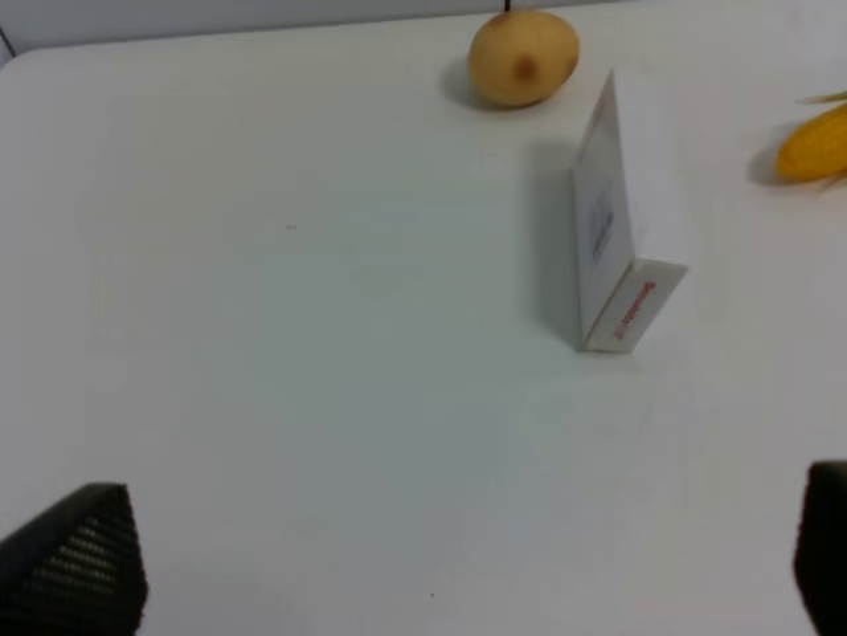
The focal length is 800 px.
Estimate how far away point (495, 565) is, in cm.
32.3
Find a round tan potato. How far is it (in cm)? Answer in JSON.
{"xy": [526, 56], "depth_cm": 46.2}
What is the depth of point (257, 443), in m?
0.364
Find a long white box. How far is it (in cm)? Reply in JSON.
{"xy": [616, 219], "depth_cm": 35.7}
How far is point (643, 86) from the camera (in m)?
0.392
